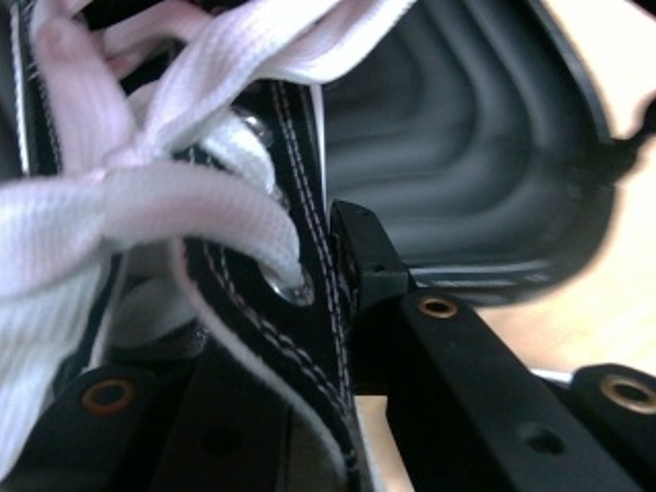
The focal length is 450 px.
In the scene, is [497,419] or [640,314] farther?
[640,314]

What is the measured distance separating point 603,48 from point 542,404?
426 mm

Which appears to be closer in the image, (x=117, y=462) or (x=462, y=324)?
(x=117, y=462)

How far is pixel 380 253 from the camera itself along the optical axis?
0.09 metres

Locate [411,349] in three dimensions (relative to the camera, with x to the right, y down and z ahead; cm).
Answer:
(1.3, 1.7, 7.3)

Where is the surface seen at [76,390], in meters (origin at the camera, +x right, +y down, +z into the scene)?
(-0.034, 0.020, 0.058)

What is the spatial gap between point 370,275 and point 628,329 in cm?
27.5

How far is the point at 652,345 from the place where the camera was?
286mm

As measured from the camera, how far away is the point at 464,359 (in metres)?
0.07

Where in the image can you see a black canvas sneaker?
[263, 308]

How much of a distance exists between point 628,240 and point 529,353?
0.11 meters

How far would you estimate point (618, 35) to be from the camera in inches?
15.50

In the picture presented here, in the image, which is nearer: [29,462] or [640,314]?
[29,462]

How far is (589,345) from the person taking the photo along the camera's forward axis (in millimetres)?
284

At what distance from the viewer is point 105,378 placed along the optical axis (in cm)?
6.0

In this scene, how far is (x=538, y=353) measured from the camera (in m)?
0.28

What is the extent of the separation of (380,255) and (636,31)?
43.3cm

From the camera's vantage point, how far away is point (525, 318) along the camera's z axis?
0.951ft
